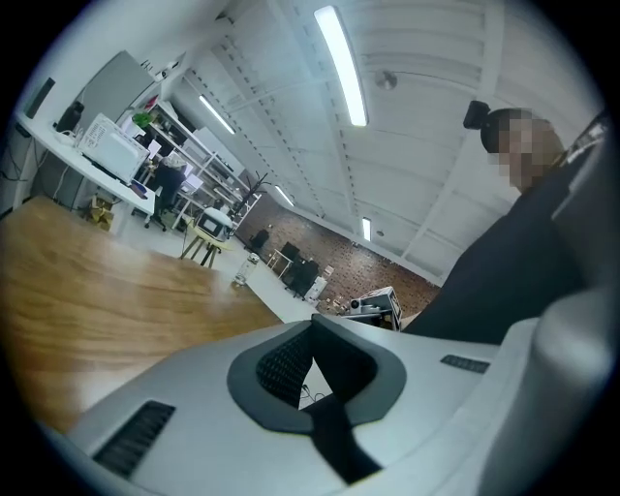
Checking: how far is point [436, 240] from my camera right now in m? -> 2.62 metres.
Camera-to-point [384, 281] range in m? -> I'd say 4.14 metres.
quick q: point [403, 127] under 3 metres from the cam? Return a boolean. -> true
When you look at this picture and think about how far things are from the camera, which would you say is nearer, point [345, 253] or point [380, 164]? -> Point [380, 164] is nearer.
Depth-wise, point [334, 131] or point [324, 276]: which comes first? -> The nearer one is point [334, 131].
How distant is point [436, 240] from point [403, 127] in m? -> Estimated: 2.49 metres.
